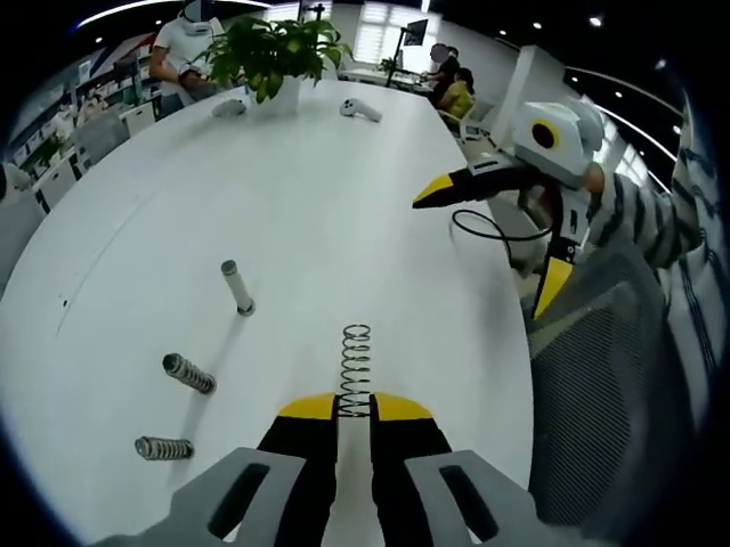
depth gap the spot at (x=428, y=92) vs the spot at (x=314, y=288) (cm): 185
direct distance the spot at (x=403, y=305)–the spot at (x=428, y=92) (cm): 301
estimated 3D distance, the spot at (x=193, y=302) to the spot at (x=199, y=366) (cm): 6
the spot at (x=193, y=302) depth (cm): 19
the spot at (x=211, y=299) depth (cm): 19
the spot at (x=199, y=366) distance to camera (cm): 16
sensor-to-spot at (x=403, y=305) distance (cm): 22
